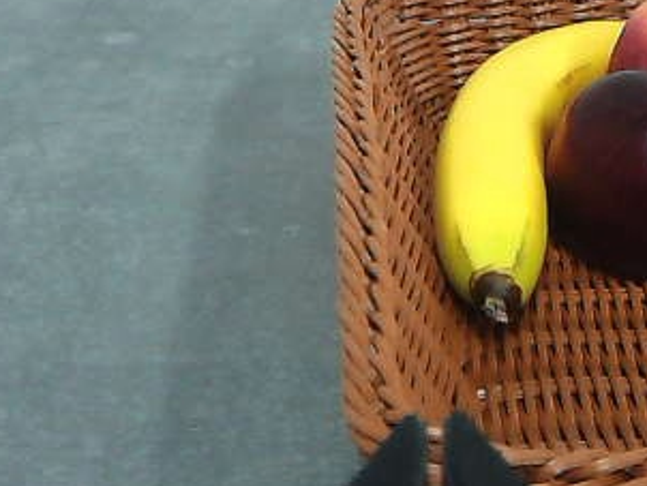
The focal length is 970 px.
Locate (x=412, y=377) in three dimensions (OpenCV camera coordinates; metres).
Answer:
(0.020, 0.031, 0.223)

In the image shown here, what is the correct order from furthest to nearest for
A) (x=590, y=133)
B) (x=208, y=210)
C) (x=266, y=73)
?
1. (x=266, y=73)
2. (x=208, y=210)
3. (x=590, y=133)

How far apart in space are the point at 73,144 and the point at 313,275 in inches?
5.88

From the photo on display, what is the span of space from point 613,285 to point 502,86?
8.6 centimetres

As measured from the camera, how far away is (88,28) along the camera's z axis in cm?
55.4

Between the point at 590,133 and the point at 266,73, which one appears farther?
the point at 266,73

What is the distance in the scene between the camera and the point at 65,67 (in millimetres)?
509

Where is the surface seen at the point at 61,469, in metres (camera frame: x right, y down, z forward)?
(-0.071, 0.062, 0.281)

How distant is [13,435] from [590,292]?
179 millimetres

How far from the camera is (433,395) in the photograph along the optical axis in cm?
23.8

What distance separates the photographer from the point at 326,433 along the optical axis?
11.14 inches

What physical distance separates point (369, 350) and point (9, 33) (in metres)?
0.405

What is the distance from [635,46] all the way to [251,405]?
182mm

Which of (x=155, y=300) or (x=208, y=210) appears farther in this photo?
(x=208, y=210)

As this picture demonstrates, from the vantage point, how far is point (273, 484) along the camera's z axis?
0.269 metres

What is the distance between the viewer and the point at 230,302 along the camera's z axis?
33.8 cm

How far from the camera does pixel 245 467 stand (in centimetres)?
27.5

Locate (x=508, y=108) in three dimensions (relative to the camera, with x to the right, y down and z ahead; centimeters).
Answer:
(6.5, -4.8, 33.5)

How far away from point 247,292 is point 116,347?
0.047 metres

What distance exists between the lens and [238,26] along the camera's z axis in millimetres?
547

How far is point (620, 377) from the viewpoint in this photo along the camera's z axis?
0.917 ft

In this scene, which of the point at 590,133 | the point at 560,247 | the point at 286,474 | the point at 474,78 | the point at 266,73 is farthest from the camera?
the point at 266,73

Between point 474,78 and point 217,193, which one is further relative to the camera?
point 217,193
